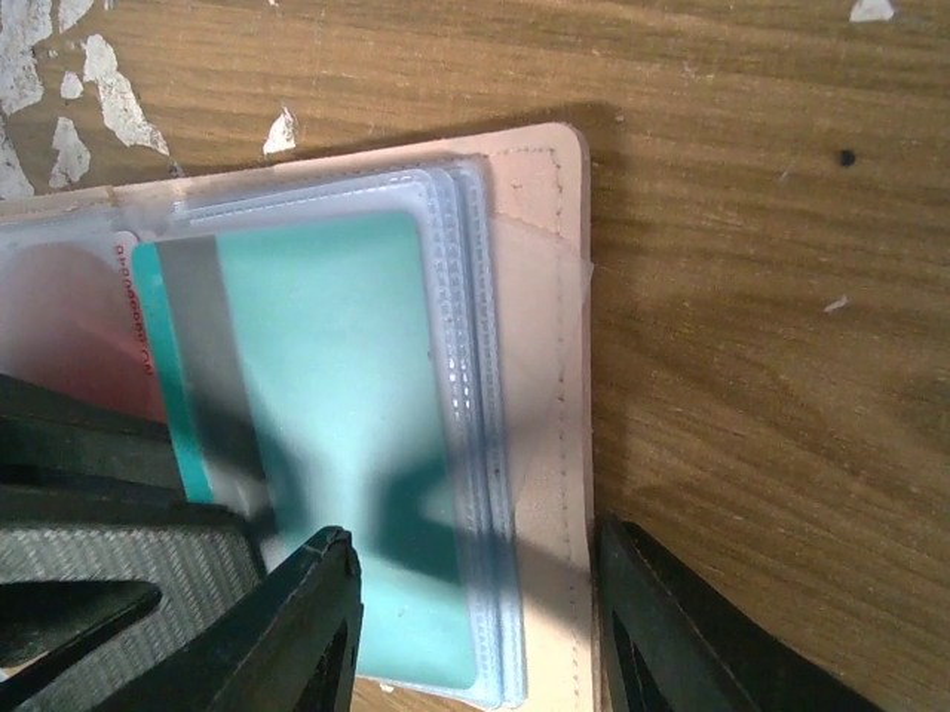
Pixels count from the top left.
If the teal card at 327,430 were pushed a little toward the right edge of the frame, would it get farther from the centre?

No

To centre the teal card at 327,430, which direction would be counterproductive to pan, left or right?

Right

